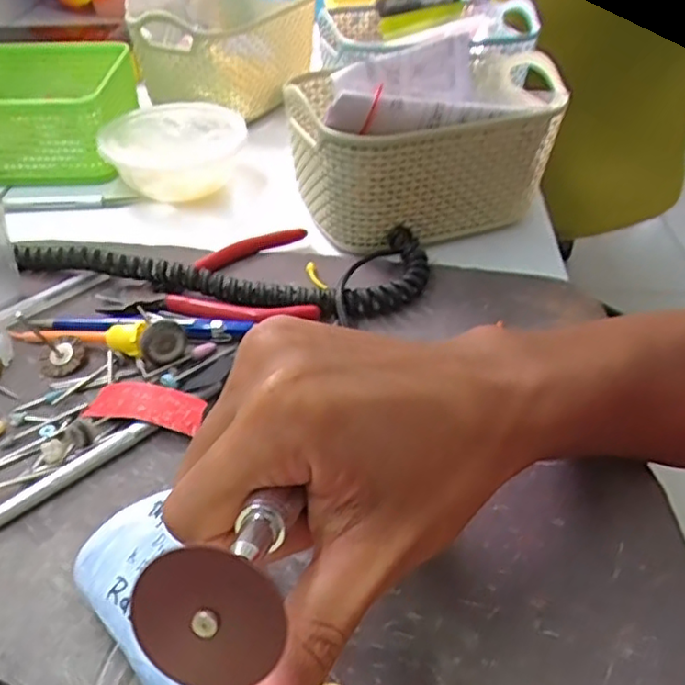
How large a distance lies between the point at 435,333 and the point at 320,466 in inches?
8.63

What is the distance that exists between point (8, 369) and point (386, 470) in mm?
249

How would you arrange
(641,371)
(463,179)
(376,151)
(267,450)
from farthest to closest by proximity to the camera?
(463,179) → (376,151) → (641,371) → (267,450)

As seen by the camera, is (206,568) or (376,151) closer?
(206,568)

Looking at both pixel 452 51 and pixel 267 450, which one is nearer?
pixel 267 450

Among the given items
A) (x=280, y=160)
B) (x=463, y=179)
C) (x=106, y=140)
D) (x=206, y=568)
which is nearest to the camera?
(x=206, y=568)

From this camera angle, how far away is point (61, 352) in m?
0.336

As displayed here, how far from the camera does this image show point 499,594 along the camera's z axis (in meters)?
0.247

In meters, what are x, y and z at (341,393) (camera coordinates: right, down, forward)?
(0.000, 0.014, 0.172)

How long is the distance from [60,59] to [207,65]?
0.462 ft

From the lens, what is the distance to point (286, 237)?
422 millimetres

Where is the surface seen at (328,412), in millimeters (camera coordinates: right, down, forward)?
(-4, 18, 168)

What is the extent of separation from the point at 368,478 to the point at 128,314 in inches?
9.12

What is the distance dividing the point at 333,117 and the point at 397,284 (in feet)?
0.324

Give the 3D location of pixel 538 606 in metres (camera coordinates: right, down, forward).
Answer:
(0.073, 0.099, 0.243)

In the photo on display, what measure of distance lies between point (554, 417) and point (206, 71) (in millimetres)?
423

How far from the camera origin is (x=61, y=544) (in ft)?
0.848

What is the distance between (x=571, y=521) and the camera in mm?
271

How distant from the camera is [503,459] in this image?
20.4cm

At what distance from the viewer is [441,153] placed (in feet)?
1.248

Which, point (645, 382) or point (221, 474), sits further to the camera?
point (645, 382)

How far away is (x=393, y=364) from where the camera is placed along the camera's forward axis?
0.195 meters

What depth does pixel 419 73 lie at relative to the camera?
47.3 cm
